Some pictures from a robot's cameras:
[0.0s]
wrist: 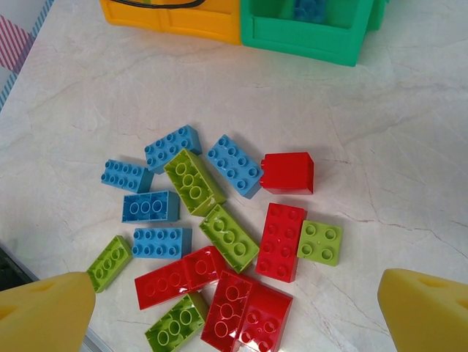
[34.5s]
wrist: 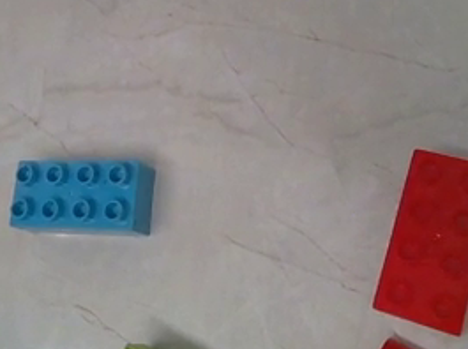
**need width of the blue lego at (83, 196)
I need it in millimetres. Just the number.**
31

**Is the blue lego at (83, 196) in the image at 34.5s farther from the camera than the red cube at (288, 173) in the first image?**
Yep.

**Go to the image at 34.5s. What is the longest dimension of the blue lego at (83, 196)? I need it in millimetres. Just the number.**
67

